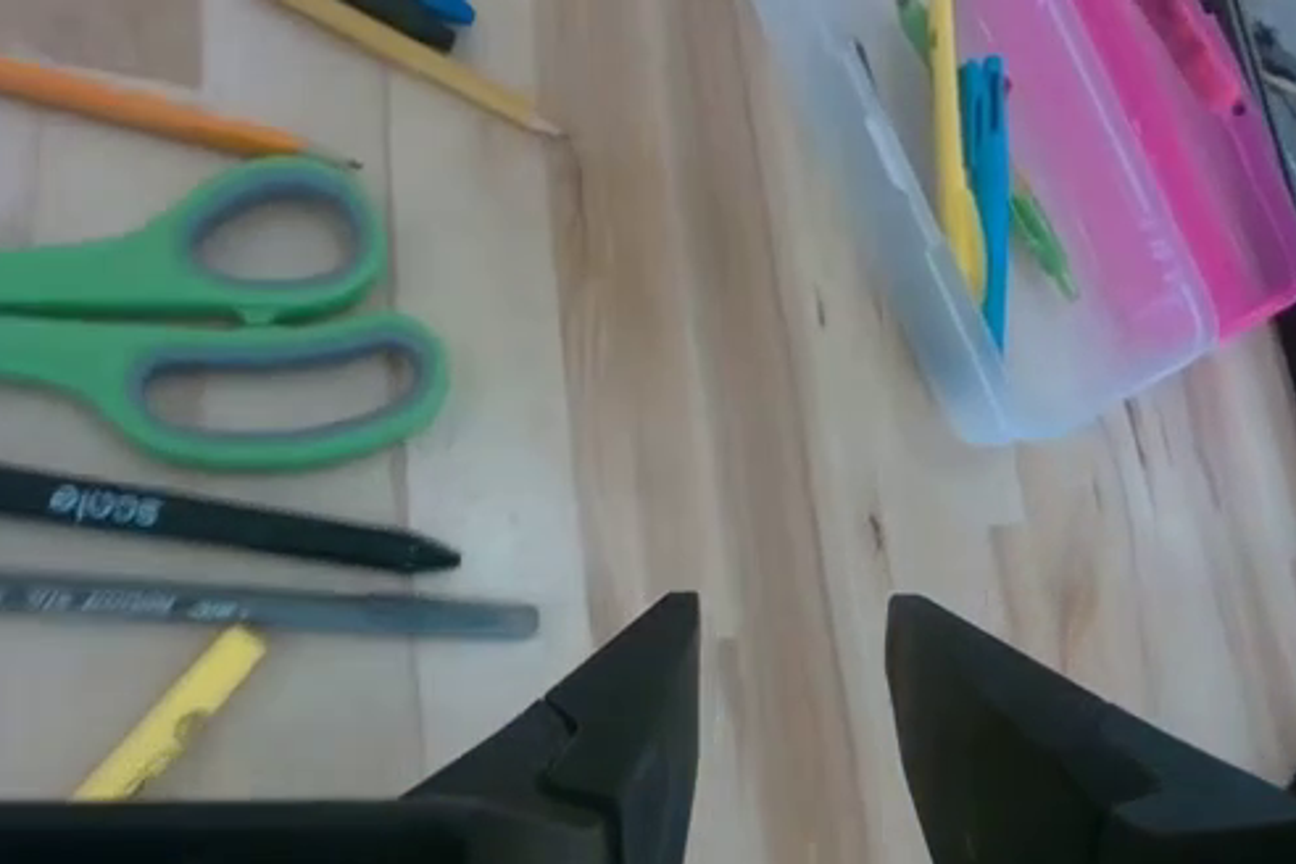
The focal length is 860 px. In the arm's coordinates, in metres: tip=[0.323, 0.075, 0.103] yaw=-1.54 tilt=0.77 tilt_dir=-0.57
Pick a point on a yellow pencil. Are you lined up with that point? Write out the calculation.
Yellow pencil: at (172, 712)
Where the gripper would land if lowered straight down: (519, 660)
Error right in the picture ~ -0.072 m
Error up in the picture ~ -0.013 m
Picture right, in the arm's axes = (cos(yaw), sin(yaw)) = (cos(-1.54), sin(-1.54)) = (0.031, -1.000)
Picture up, in the arm's axes = (-sin(yaw), cos(yaw)) = (1.000, 0.031)
Move = error right * picture right + error up * picture up = -0.072 * (0.031, -1.000) + (-0.013) * (1.000, 0.031) = (-0.015, 0.072) m
New position = tip + move = (0.323, 0.075) + (-0.015, 0.072) = (0.308, 0.147) m
Distance to move = sqrt((-0.015)**2 + 0.072**2) = 0.074 m
Lined up (within 0.02 m)? 0.074 >= 0.02, so no
